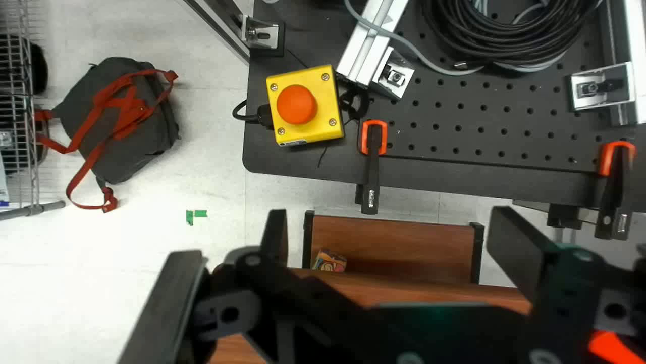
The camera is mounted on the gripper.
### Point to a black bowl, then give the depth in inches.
This image doesn't seem to have a black bowl in it.

### How far apart are the yellow stop-button box at pixel (305, 105) and the surface at (461, 300) in real space, point to point?
10.8 inches

### Give me the range from the camera to the surface at (574, 76).
16.2 inches

### What's the depth of the surface at (292, 281) in this frame?
3.9 inches

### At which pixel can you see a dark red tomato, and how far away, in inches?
The camera can't see the dark red tomato from here.

